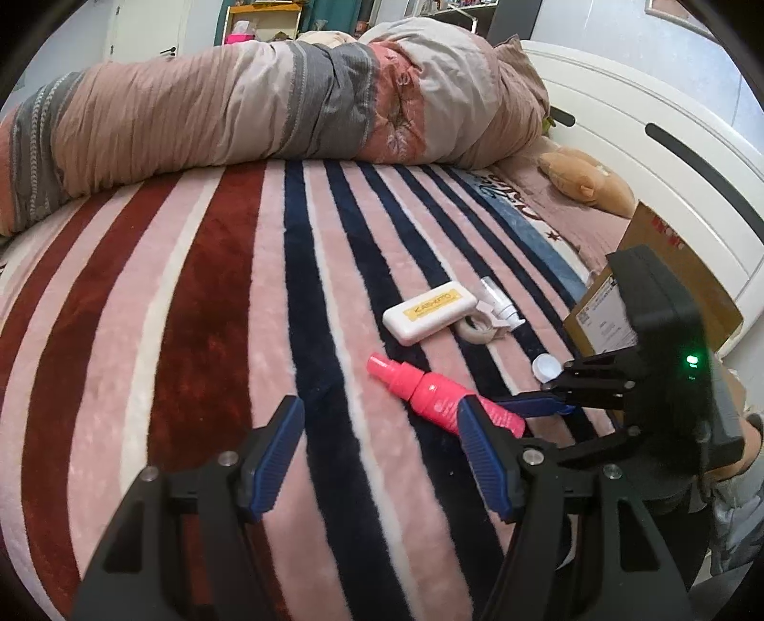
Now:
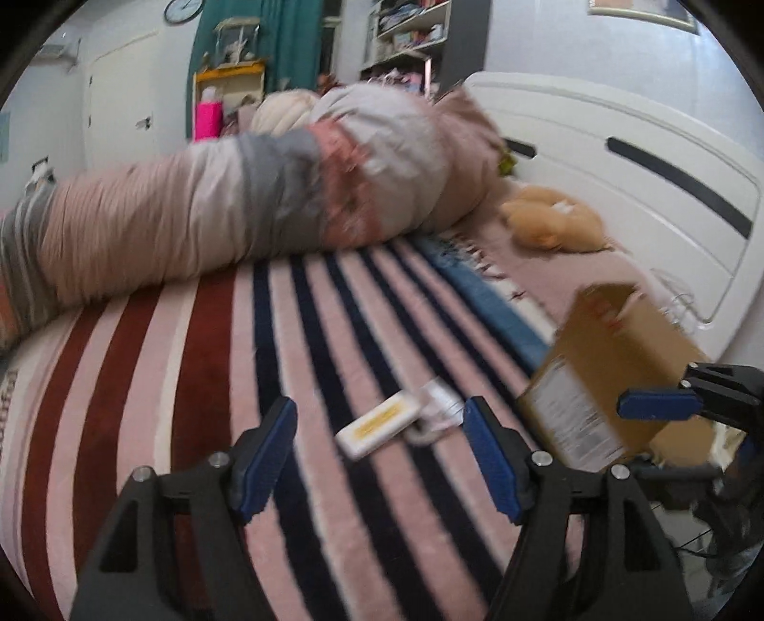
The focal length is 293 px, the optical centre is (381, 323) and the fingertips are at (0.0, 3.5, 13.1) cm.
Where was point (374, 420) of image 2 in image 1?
[426, 304]
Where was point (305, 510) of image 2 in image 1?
[341, 400]
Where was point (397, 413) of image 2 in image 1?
[452, 300]
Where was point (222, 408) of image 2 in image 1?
[241, 277]
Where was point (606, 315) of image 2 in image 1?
[668, 230]
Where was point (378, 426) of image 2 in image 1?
[431, 311]
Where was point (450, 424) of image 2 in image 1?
[505, 325]
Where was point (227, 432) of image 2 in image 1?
[245, 300]
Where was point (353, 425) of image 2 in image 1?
[402, 306]
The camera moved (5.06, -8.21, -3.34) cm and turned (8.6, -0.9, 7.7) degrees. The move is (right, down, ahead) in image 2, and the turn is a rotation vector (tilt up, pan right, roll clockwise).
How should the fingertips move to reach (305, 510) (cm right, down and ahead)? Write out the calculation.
Match in image 1: (341, 400)
Lens distortion: too large to triangulate
Depth by eye ~ 21.5 cm
Right of the camera ~ -6.8 cm
Down from the camera ~ 16.7 cm
Offset = (right, down, depth) - fingertips = (-6.8, 16.7, 21.5) - (0.0, 3.5, 13.1) = (-6.8, 13.2, 8.4) cm
Would the fingertips close on that exact spot? no
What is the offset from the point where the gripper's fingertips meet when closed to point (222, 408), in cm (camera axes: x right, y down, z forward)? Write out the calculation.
Match in image 1: (241, 277)
Lens distortion: too large to triangulate
Depth by eye ~ 28.3 cm
Right of the camera ~ -17.8 cm
Down from the camera ~ 9.5 cm
Offset = (right, down, depth) - fingertips = (-17.8, 9.5, 28.3) - (0.0, 3.5, 13.1) = (-17.8, 6.0, 15.2) cm
Would the fingertips close on that exact spot? no
